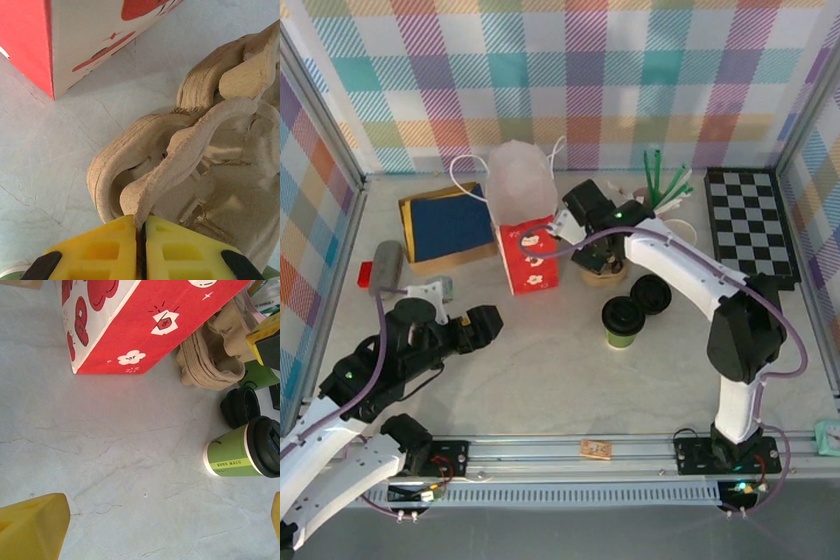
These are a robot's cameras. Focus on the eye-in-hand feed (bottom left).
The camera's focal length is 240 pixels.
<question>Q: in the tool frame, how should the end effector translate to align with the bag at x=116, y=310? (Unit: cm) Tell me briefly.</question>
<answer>Roughly 4.7 cm to the left and 6.3 cm up.</answer>
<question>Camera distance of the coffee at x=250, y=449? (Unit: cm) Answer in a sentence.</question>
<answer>It's roughly 31.6 cm from the lens.</answer>
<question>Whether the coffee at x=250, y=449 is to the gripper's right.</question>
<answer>yep</answer>
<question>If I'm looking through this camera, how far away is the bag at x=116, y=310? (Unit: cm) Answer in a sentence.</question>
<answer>That's 21.5 cm.</answer>
